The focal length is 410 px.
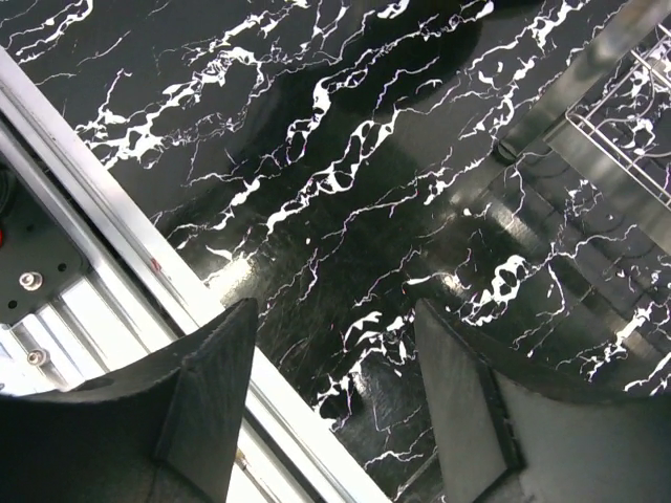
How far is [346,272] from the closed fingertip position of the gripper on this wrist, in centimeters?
17.1

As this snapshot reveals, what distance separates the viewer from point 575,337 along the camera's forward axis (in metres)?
0.32

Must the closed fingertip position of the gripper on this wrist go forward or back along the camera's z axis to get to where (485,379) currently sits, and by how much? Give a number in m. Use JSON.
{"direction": "back", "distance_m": 0.069}

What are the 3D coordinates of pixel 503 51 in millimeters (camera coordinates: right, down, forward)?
(154, -191, 381)

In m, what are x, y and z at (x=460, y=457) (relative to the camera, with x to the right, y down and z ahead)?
(0.029, 0.048, 0.097)

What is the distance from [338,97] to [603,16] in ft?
0.93

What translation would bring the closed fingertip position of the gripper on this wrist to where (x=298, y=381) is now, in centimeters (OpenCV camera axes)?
(-2.8, 7.2, 14.8)

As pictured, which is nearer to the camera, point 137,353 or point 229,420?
point 229,420

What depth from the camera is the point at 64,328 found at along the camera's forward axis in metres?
0.29

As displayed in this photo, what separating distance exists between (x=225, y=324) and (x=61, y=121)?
32.1cm

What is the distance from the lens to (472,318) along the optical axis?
318 millimetres

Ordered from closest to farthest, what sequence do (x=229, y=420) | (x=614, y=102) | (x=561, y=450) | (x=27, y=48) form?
(x=561, y=450) < (x=229, y=420) < (x=27, y=48) < (x=614, y=102)

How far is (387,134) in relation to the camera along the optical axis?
0.35 meters

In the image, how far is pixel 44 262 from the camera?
0.974 feet

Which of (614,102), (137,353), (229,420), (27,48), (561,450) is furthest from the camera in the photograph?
(614,102)

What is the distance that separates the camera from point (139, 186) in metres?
0.32

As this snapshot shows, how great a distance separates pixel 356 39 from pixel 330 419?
0.33 m

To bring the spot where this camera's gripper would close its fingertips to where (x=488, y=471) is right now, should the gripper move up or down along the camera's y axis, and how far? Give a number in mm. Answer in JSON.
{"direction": "down", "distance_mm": 22}

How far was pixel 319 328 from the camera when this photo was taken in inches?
12.13

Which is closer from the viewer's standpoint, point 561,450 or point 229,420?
point 561,450

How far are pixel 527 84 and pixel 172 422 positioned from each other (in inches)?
16.05

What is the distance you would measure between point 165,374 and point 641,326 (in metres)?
0.37

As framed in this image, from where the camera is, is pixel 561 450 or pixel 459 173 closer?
pixel 561 450

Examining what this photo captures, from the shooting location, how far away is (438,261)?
32.7cm

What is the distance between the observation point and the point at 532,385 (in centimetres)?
7.1

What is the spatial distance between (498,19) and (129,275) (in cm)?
40.3

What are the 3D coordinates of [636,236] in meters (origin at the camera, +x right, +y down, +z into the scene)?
(0.253, -0.017, 0.345)
